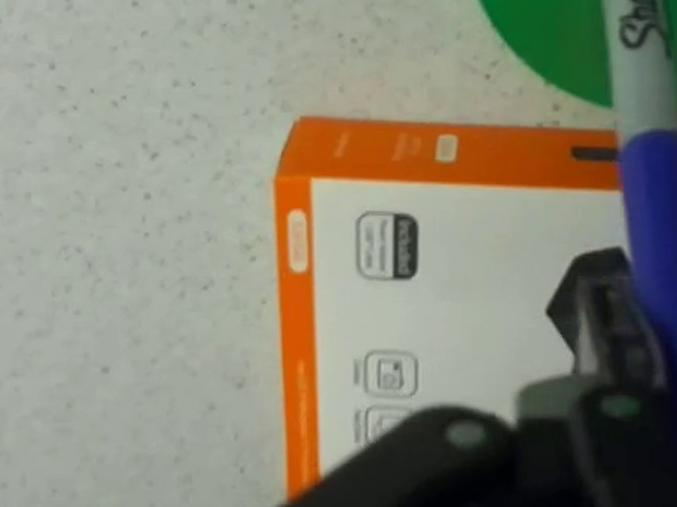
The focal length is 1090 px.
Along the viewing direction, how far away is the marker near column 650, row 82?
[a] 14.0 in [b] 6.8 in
b
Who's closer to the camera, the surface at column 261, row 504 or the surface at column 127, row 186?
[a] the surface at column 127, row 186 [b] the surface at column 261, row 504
a
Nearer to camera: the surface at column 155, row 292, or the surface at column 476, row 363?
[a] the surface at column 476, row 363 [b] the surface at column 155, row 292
a
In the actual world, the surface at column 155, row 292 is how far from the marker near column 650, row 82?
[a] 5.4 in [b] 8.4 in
b
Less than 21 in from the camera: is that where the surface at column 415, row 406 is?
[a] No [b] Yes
b
